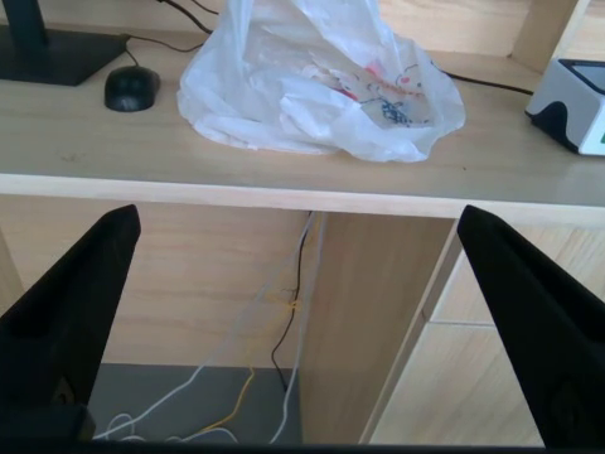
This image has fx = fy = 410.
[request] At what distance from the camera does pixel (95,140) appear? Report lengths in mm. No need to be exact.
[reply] Approx. 352 mm
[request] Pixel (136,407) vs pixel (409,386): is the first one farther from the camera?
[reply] Yes
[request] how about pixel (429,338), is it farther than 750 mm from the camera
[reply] No
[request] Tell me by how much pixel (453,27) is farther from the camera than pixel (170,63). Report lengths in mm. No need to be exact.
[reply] Approx. 204 mm
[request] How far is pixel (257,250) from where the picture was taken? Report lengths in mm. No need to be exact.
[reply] Approx. 938 mm
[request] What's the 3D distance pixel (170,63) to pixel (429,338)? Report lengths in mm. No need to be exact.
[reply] Approx. 481 mm
